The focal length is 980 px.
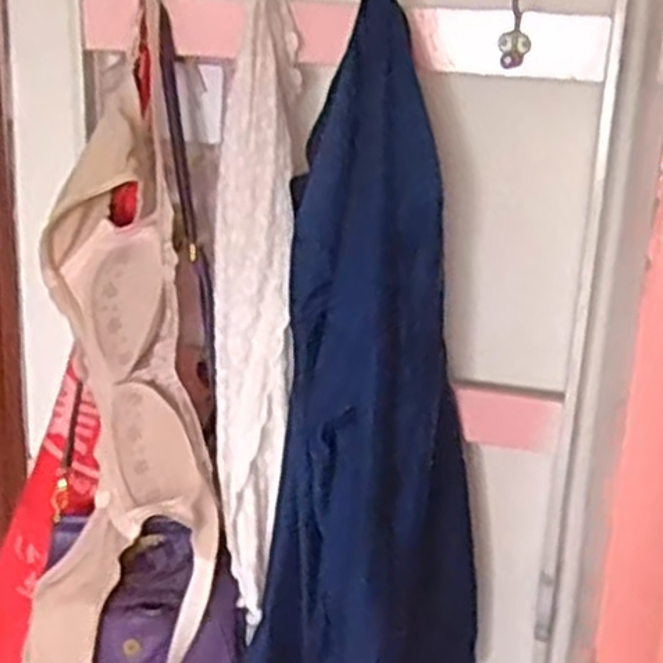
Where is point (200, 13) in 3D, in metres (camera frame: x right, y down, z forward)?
(-0.139, -0.341, 1.079)

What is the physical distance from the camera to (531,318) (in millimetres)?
1013

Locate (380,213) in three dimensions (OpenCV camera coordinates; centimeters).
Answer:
(4.6, -11.1, 92.6)

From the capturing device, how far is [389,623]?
989mm

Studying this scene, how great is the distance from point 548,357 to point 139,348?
42.8 cm

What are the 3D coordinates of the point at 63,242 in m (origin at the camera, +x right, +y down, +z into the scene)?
(-0.284, -0.094, 1.060)

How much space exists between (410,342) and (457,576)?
0.289 m

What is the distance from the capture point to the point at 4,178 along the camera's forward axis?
1.197m

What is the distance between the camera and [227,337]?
101.2 cm

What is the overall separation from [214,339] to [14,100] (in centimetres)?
37.5

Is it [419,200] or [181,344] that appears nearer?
[419,200]

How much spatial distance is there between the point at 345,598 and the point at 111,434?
0.311 metres

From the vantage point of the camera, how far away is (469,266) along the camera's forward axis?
103.5 cm

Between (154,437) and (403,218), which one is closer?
(403,218)

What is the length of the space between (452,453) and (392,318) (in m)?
0.206

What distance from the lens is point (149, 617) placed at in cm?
102.6

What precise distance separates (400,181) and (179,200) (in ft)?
0.844

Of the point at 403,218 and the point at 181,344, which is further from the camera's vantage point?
the point at 181,344

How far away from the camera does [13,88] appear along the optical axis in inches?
45.47

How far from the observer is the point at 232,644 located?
1.027 m

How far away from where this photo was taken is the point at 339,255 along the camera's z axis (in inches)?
37.18
